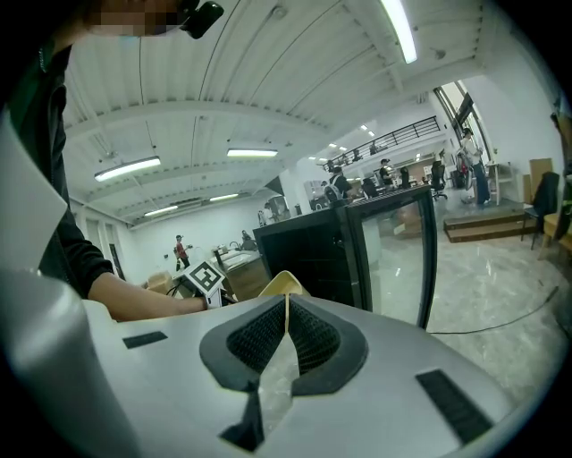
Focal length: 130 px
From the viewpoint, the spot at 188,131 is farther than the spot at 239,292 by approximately 49 centimetres.
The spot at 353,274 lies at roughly 28 centimetres from the camera.
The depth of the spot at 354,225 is 25 centimetres.
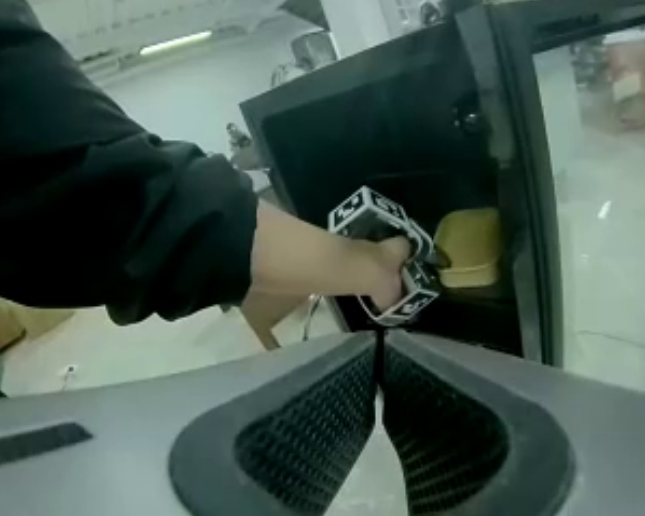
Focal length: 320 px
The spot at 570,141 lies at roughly 23 centimetres from the camera.
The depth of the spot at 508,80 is 17 centimetres.
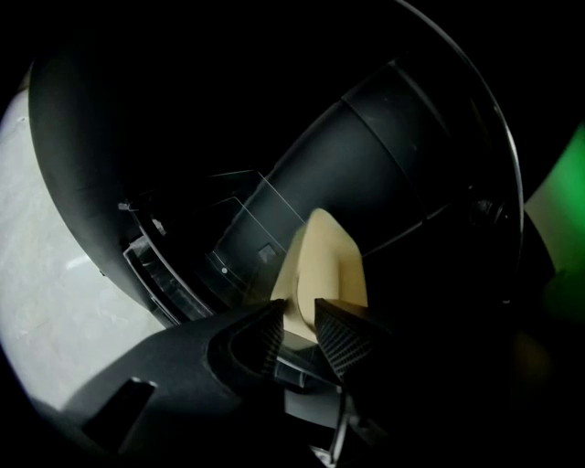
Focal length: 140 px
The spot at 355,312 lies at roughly 7 centimetres from the camera.
